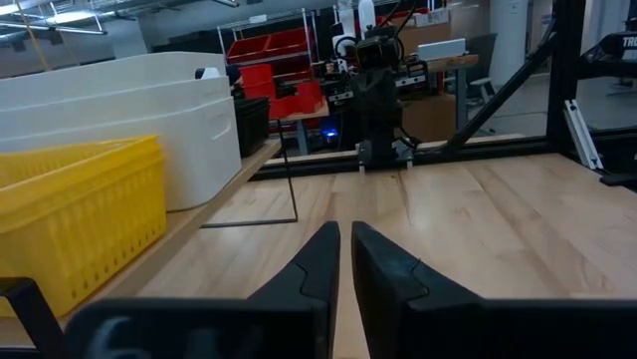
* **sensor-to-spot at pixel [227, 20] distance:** 178.1in.
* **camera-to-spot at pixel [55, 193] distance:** 6.1in.
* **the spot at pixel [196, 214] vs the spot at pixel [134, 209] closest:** The spot at pixel [134, 209].
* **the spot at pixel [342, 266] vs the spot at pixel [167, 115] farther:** The spot at pixel [342, 266].
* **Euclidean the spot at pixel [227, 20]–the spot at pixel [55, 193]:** 199.7in.
